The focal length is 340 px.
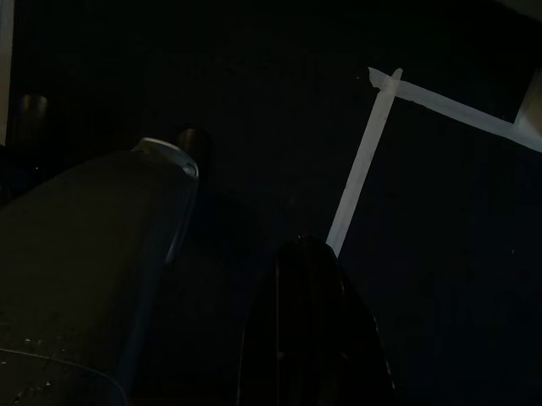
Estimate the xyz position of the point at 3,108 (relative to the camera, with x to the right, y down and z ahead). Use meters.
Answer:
(-0.441, -0.149, 0.563)

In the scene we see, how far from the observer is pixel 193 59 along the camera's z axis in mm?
586

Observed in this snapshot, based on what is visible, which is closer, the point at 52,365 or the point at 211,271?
the point at 52,365

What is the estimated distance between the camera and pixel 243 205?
25.13 inches

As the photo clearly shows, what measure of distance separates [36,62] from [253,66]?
13.98 inches

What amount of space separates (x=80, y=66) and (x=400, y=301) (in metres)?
0.737

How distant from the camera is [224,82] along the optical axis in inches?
23.55

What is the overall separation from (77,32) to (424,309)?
2.712ft

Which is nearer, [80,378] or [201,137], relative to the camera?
[80,378]

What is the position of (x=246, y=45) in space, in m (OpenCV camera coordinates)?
(-0.044, -0.266, 0.592)

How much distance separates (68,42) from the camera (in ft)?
1.837

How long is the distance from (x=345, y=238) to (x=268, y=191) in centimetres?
17.6

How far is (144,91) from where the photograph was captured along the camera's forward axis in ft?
1.913

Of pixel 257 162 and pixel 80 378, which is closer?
pixel 80 378

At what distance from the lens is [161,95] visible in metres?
0.587

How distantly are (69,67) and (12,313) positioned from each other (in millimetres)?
601

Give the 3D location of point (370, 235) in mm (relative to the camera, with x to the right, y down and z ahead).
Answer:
(194, 72, 671)

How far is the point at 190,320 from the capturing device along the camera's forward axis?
2.158ft

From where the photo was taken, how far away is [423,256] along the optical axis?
2.283 feet

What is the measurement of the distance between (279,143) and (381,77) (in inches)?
8.72

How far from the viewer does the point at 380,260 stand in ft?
2.241
